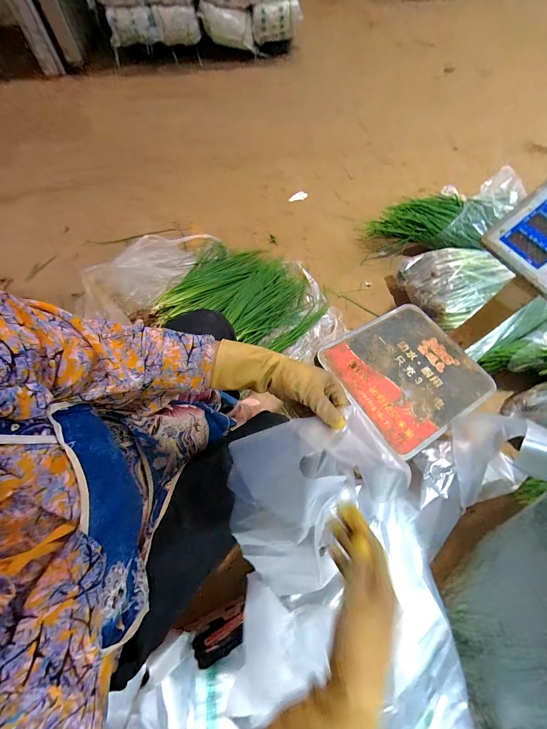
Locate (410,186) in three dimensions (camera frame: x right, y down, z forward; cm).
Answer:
(64.4, -83.8, 133.6)

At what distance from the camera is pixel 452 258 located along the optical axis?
88.9 cm

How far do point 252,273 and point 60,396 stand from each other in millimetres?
895

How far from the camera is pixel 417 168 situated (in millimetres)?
1363

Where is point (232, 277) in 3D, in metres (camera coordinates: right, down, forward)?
(-0.153, -0.325, 1.057)

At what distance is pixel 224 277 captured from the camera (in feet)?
3.49

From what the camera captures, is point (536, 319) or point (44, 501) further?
point (536, 319)

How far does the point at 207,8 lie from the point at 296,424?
2480 millimetres

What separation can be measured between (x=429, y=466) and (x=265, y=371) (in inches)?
17.52

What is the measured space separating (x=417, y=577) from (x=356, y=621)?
0.41 meters

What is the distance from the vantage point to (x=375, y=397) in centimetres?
61.3

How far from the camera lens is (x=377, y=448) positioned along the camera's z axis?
308mm

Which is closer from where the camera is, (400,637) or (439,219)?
(400,637)

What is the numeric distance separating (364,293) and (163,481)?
3.032ft

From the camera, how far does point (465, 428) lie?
0.59 m

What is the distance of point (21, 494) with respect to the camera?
19.6cm

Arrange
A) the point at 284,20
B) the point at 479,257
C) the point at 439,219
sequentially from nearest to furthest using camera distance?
the point at 479,257
the point at 439,219
the point at 284,20

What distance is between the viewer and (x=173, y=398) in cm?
46.4

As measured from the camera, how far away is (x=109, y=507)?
0.816 ft

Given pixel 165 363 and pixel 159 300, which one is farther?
pixel 159 300

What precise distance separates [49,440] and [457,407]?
70.6 centimetres

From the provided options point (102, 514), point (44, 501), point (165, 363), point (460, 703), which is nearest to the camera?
point (44, 501)

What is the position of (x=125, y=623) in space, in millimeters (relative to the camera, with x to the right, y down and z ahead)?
(-132, 232, 254)
